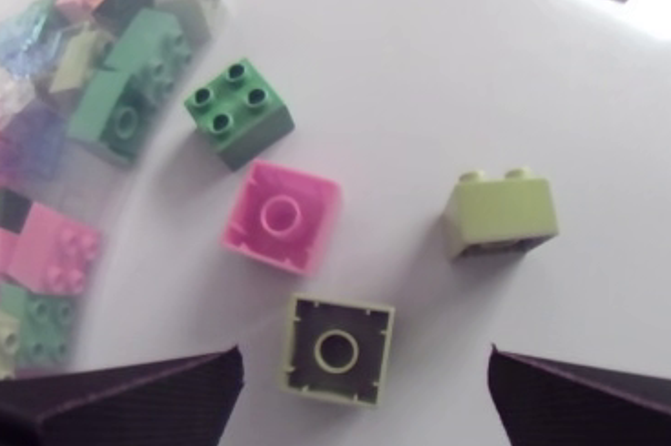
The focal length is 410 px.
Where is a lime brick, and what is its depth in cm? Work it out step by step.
Pixel: (504, 213)
Endpoints: (497, 178), (502, 247)
Size in pixels = √((502 - 497)² + (247 - 178)²) = 69 px
Actual size ≈ 2.1 cm
Distance from the camera = focal length × actual size / size in pixels = 410 × 2.1 / 69 = 12.5 cm
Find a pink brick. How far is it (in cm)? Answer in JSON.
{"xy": [281, 215], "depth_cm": 13.6}
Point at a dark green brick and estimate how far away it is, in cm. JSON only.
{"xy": [237, 106], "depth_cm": 14.2}
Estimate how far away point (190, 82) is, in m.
0.167
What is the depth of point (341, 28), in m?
0.169
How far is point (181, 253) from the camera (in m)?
0.153
